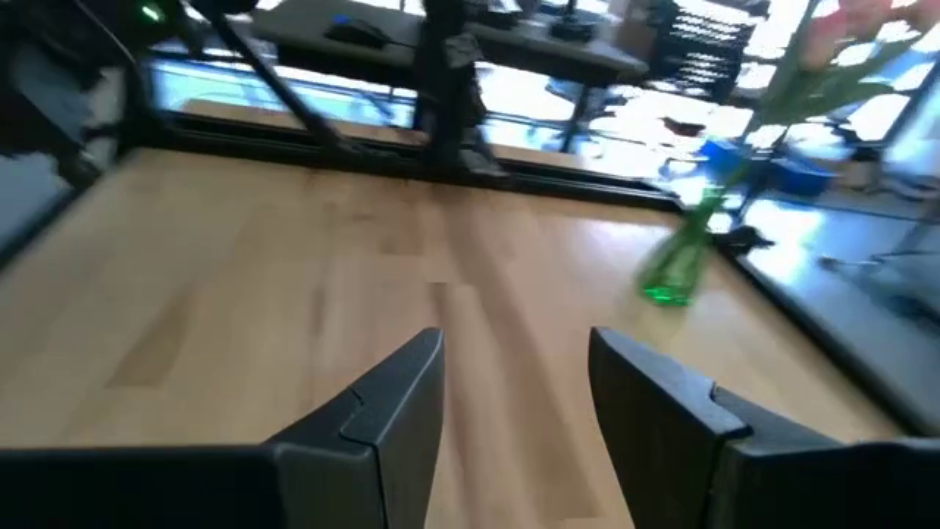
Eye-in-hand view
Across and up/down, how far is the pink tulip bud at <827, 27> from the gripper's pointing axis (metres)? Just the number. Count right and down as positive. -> [+0.268, -0.103]
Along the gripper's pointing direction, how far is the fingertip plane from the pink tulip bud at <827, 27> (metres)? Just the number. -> 0.333
